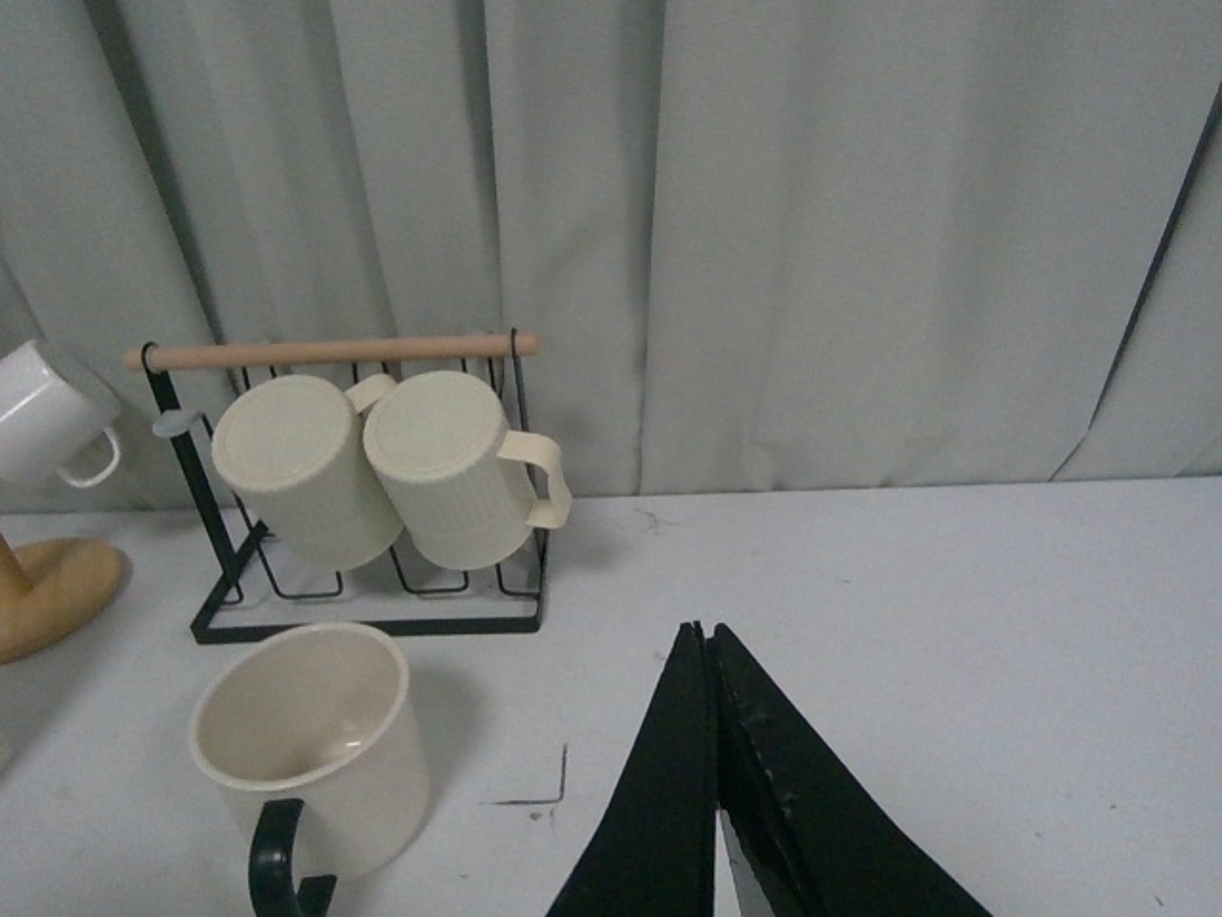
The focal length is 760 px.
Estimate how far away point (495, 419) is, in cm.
40.3
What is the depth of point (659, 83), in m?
0.43
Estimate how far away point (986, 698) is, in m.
0.44
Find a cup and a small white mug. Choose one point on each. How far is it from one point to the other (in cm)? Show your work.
Cup: at (447, 457), depth: about 39.2 cm
Small white mug: at (287, 444), depth: about 39.5 cm
Offset in the image plane: about 8.5 cm
Depth offset = 39.5 - 39.2 = 0.3 cm
Total distance = sqrt(offset in the image plane^2 + depth offset^2) = sqrt(8.5^2 + 0.3^2) = 8.5 cm
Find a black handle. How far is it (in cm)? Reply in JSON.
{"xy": [270, 874], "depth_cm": 28.4}
